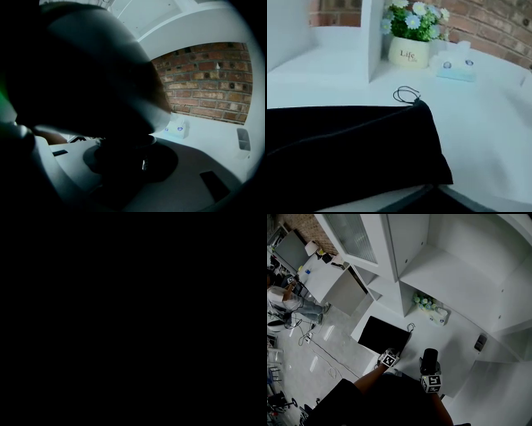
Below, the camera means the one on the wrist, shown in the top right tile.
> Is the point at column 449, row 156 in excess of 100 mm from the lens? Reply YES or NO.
YES
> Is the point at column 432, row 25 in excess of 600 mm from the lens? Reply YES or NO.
NO
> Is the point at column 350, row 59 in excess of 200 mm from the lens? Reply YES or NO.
YES
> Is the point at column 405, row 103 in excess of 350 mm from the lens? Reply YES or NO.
NO
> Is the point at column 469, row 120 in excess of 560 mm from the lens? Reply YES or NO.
NO
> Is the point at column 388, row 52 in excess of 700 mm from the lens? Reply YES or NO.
NO
